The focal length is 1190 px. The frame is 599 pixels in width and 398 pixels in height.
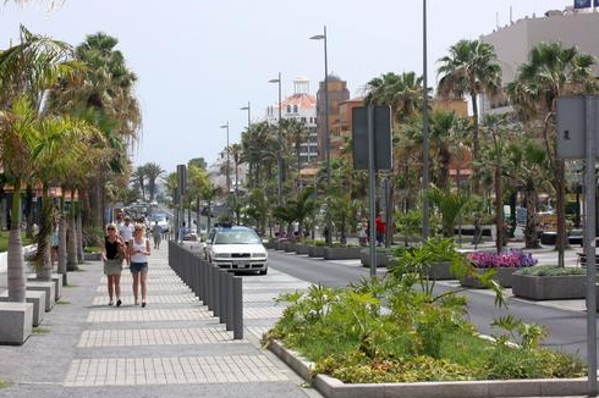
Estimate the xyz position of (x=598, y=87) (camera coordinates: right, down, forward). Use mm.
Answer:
(12039, -4506, 48233)

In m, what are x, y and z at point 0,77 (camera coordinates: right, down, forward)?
(-2.89, -1.18, 11.52)

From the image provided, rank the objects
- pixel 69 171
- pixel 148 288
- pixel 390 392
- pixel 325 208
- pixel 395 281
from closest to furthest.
pixel 390 392, pixel 395 281, pixel 69 171, pixel 148 288, pixel 325 208

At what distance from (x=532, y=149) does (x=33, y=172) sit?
23.7 meters

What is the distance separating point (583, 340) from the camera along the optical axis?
54.6 ft

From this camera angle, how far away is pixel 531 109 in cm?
4567

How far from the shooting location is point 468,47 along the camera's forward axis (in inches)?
2342

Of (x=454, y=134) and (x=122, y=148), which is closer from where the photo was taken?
(x=122, y=148)

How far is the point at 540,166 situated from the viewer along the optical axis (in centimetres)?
4694

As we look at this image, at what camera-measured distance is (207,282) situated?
21.6 metres

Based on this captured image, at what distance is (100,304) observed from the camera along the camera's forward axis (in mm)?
23361

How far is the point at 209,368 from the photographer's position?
13.2 meters

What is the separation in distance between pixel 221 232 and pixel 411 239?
26446 mm

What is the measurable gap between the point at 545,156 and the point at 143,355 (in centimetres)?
2839

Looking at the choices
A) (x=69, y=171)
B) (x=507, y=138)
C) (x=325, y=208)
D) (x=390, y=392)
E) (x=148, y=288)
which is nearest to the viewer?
(x=390, y=392)

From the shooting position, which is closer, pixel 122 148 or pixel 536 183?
pixel 122 148

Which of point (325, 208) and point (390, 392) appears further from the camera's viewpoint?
point (325, 208)

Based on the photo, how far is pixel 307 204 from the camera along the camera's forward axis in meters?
60.5

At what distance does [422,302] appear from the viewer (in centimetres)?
1325

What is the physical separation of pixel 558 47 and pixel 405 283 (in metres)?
32.5

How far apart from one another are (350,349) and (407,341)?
2.01 feet

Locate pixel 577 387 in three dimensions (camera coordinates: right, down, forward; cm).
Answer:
(258, 175, 1110)

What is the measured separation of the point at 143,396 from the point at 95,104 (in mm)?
34762
